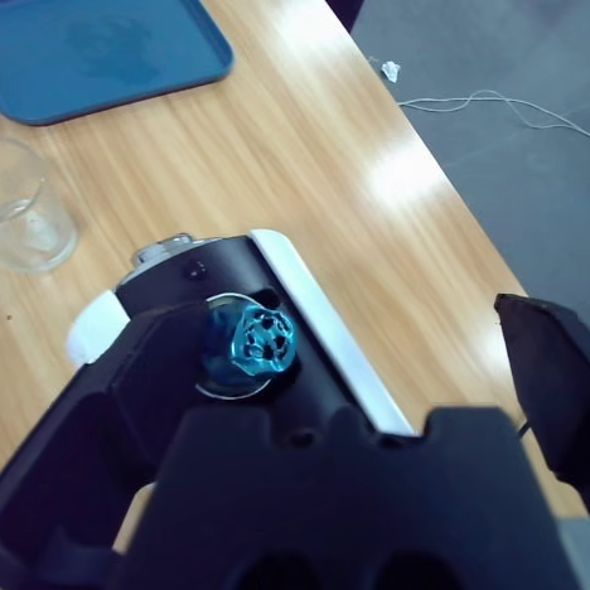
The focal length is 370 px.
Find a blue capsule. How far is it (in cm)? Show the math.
Pixel: (250, 343)
Opposite edges: (254, 375), (274, 310)
Size in pixels = sqrt((274 - 254)^2 + (375 - 310)^2) = 68 px
Real size ≈ 2.4 cm
Depth = focal length * real size / size in pixels = 370 * 2.4 / 68 = 13.1 cm
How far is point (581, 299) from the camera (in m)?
1.602
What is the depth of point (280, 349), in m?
0.130
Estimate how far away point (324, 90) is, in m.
0.465
